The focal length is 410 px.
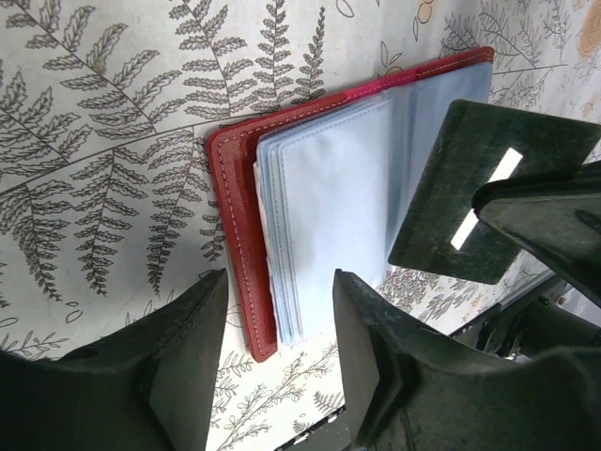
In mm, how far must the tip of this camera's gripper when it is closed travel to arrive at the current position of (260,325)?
30

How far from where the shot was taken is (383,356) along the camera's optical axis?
0.08 meters

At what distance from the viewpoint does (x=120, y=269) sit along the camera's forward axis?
12.3 cm

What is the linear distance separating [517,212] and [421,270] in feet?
0.17

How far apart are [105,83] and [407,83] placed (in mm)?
119

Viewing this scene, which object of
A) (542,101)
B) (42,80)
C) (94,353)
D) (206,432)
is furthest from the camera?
(542,101)

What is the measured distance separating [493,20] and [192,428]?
0.22 meters

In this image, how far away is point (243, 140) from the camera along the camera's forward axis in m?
0.13

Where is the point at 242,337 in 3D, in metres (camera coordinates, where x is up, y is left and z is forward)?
(-0.048, 0.025, 0.172)

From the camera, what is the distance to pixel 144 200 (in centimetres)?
12.0

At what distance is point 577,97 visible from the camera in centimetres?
31.5

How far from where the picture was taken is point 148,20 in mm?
102

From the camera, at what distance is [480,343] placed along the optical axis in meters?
0.38

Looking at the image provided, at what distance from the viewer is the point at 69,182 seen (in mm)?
104

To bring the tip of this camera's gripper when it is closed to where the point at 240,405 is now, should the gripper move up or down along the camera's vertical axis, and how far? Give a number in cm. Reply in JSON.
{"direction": "down", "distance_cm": 6.5}

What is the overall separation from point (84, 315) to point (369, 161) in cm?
11.6

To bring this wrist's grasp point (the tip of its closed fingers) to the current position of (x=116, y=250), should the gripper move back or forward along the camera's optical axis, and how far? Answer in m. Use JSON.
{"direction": "back", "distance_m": 0.029}

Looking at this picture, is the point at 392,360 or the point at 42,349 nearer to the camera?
the point at 392,360

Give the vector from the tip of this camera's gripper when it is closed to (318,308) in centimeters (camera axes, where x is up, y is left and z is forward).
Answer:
(-1.6, -1.5, 2.9)

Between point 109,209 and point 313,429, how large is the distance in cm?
19.3

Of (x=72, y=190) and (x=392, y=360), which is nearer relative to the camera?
(x=392, y=360)

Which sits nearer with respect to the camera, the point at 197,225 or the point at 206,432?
the point at 206,432

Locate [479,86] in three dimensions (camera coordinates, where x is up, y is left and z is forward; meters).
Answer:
(0.067, -0.087, 0.199)

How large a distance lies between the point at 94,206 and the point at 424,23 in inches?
5.84

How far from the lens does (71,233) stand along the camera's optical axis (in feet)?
0.36

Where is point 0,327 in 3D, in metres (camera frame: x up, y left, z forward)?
(-0.028, 0.082, 0.106)

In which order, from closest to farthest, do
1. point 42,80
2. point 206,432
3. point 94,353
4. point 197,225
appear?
point 94,353
point 42,80
point 206,432
point 197,225
